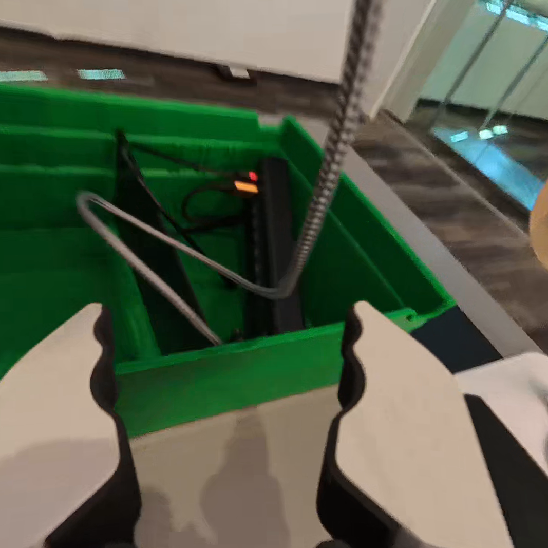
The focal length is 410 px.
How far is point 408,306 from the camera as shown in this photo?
0.271m

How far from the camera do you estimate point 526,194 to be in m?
3.050

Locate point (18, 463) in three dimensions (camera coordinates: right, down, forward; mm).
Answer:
(-46, 34, 66)

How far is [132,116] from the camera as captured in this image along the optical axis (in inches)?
11.67

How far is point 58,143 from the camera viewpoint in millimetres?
281

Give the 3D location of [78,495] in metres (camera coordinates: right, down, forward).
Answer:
(-0.032, 0.037, 0.061)

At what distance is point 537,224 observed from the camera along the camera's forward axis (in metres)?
0.287

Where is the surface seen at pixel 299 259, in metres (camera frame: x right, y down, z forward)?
(0.010, -0.005, 0.183)

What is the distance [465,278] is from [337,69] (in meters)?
3.233

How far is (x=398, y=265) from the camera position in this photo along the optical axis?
0.278 metres

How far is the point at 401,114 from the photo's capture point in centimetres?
347.6

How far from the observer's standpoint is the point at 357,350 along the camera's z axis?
10.4 centimetres

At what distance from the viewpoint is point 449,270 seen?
1.607 feet

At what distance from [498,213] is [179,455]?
116.13 inches
